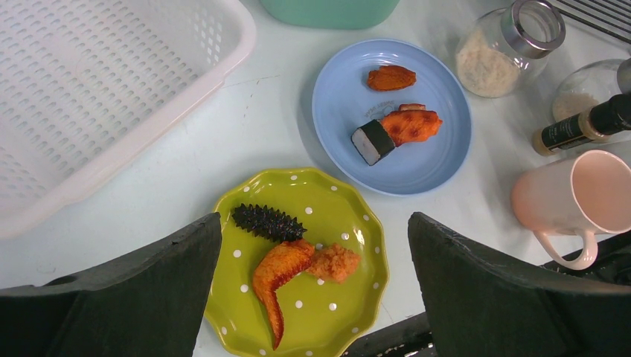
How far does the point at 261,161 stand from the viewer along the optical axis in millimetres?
355

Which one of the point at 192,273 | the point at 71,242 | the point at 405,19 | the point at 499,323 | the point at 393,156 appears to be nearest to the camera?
the point at 499,323

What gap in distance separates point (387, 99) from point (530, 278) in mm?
353

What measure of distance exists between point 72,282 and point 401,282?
1.091ft

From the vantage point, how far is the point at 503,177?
41.1cm

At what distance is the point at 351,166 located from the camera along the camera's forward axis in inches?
14.53

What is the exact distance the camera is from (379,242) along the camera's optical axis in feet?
1.113

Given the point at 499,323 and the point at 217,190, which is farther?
the point at 217,190

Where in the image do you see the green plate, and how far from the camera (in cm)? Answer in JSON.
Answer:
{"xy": [327, 297], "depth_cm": 32.9}

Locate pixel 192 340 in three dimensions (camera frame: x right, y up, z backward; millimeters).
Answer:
(-46, -59, -115)

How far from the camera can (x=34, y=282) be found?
0.949ft

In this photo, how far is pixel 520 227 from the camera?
1.311 ft

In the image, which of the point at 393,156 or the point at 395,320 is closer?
the point at 395,320

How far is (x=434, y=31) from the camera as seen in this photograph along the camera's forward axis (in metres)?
0.443

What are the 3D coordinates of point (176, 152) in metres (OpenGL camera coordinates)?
(-0.150, 0.028, -0.340)

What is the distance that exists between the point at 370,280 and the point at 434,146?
0.183 m

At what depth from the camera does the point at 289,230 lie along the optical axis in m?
0.316

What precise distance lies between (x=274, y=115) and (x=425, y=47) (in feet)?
0.760
